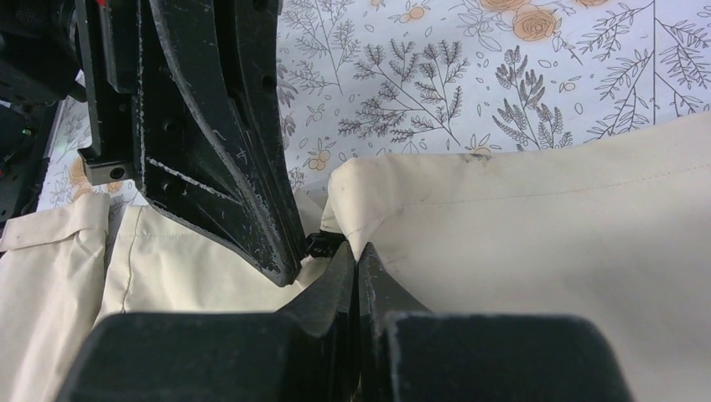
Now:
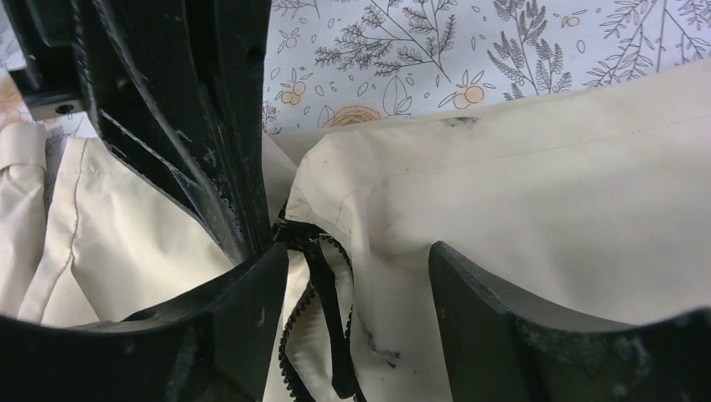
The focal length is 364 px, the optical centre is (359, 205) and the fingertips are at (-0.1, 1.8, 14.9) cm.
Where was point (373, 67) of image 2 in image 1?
[389, 134]
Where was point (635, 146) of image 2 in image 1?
[641, 194]
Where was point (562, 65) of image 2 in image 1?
[562, 126]
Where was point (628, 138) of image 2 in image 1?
[633, 186]
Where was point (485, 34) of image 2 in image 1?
[490, 102]
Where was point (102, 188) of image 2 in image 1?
[152, 249]
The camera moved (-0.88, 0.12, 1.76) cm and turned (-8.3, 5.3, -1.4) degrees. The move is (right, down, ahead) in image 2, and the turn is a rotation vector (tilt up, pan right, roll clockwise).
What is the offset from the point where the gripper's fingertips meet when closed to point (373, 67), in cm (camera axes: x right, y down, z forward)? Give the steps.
In image 1: (389, 134)
Lens distortion: small
With the camera's turn undone = (389, 134) rotated by (8.3, -5.3, 1.4) degrees = (358, 78)
Shift in x = 358 − 373 = -15 px
Pixels from centre = 358 − 359 = -1 px
Depth = (focal length × move right − pixels from centre × move ahead) ÷ shift = (364 × (-0.88) − (-1) × 1.76) ÷ (-15) = (-320.32 − (-1.76)) ÷ (-15) = -318.56 ÷ (-15) = 21.2 cm
Right of the camera = (x − centre x) × depth ÷ focal length = (373 − 359) × 21.2 ÷ 364 = 0.8 cm
Down from the camera = (y − centre y) × depth ÷ focal length = (67 − 205) × 21.2 ÷ 364 = -8.0 cm
Offset = (right, down, depth) − fingertips = (0.8, -8.0, 21.2) − (-0.1, 1.8, 14.9) = (0.9, -9.8, 6.3) cm
Would the fingertips close on that exact spot? no
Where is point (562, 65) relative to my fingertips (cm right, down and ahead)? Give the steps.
In image 1: (562, 126)
Lens distortion: small
With the camera's turn undone = (562, 126) rotated by (8.3, -5.3, 1.4) degrees = (530, 78)
Shift in x = 530 − 562 = -32 px
Pixels from centre = 530 − 359 = 171 px
Depth = (focal length × move right − pixels from centre × move ahead) ÷ shift = (364 × (-0.88) − 171 × 1.76) ÷ (-32) = (-320.32 − 300.96) ÷ (-32) = -621.28 ÷ (-32) = 19.4 cm
Right of the camera ≈ 11.0 cm
Down from the camera ≈ -7.5 cm
Offset = (right, down, depth) − fingertips = (11.0, -7.5, 19.4) − (-0.1, 1.8, 14.9) = (11.1, -9.3, 4.5) cm
Would the fingertips close on that exact spot? no
